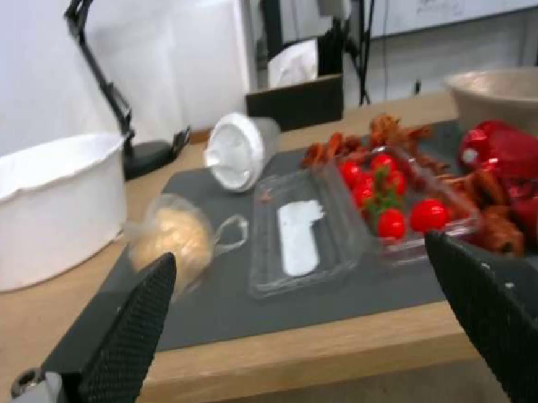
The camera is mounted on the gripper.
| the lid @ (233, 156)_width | 3.4 in. |
